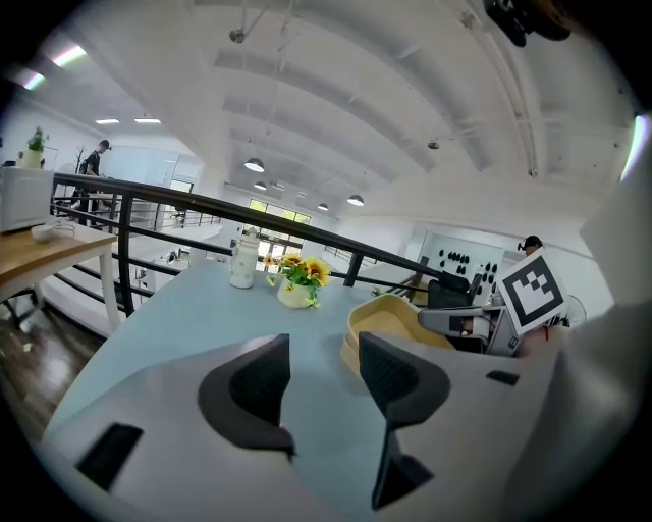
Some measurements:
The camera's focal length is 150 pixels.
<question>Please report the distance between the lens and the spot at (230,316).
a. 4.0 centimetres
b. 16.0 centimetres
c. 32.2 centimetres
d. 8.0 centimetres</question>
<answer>c.</answer>
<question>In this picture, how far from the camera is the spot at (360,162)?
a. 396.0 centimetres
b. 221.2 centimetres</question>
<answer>a.</answer>
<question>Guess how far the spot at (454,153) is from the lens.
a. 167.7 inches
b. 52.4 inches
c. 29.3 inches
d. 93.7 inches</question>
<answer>d.</answer>
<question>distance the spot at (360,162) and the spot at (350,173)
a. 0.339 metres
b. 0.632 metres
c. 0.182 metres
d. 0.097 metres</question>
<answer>b.</answer>
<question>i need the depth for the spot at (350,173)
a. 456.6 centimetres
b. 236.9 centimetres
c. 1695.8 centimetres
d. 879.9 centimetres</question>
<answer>a.</answer>
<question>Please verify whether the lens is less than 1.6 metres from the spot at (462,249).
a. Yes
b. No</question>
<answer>b.</answer>
